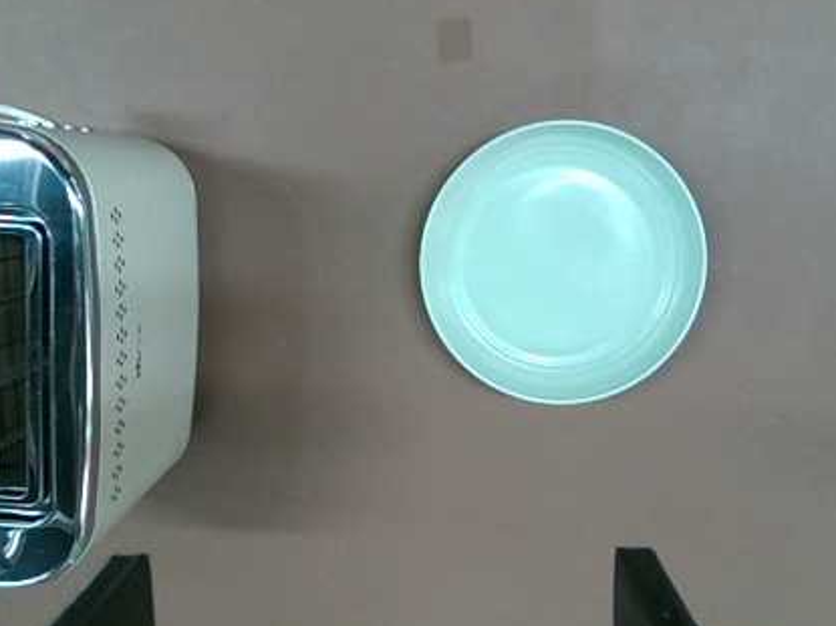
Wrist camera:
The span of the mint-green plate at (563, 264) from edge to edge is 200 millimeters.
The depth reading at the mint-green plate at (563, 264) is 557 millimeters.
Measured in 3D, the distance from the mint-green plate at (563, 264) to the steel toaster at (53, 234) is 328 millimeters.
